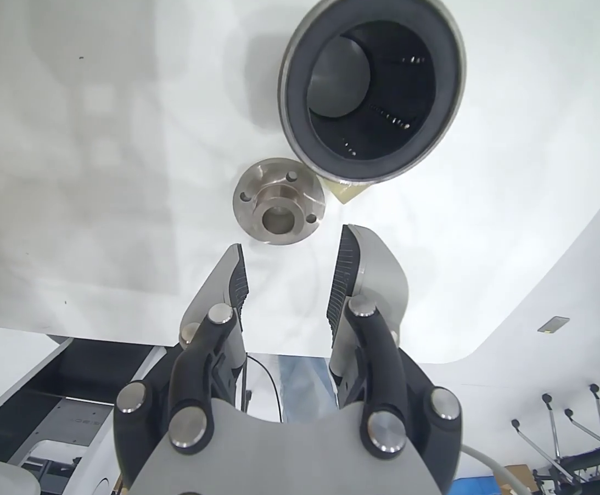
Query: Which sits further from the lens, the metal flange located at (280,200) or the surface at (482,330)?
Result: surface at (482,330)
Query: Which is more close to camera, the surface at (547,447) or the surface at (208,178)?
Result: surface at (208,178)
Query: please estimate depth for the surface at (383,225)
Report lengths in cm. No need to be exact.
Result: 18
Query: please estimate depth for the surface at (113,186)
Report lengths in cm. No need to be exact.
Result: 16
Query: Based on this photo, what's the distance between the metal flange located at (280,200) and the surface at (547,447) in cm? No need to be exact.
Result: 357
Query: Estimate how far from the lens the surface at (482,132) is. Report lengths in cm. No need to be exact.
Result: 15
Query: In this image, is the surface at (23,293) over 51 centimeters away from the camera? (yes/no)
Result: no
